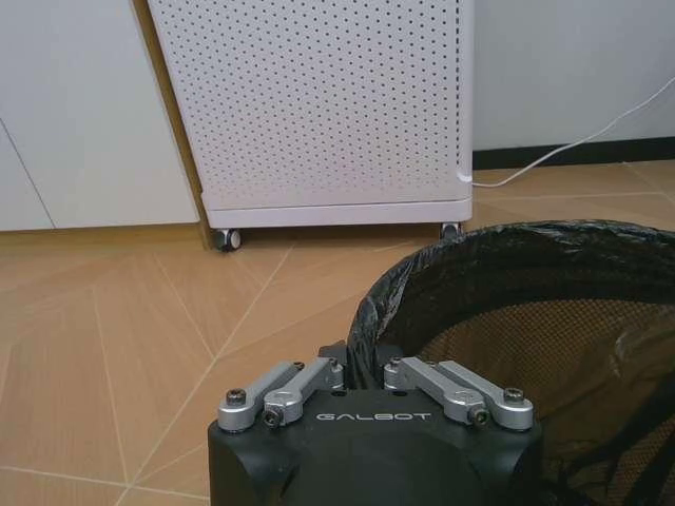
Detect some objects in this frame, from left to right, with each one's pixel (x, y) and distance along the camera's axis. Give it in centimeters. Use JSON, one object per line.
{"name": "white cabinet", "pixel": [21, 208], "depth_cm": 98.9}
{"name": "white cabinet", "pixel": [81, 105], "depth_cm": 81.9}
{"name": "white perforated metal cart", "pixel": [294, 112], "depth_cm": 73.8}

